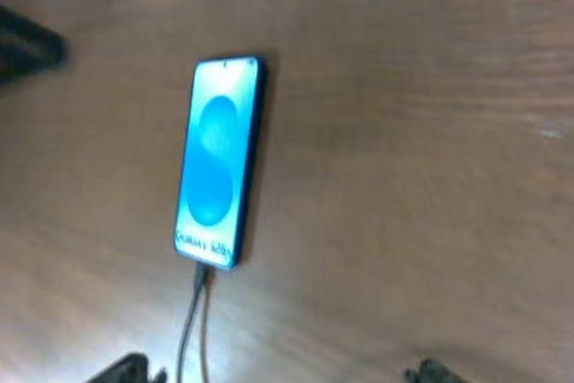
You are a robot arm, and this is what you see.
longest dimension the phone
15.9 cm.
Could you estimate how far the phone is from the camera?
31.1 cm.
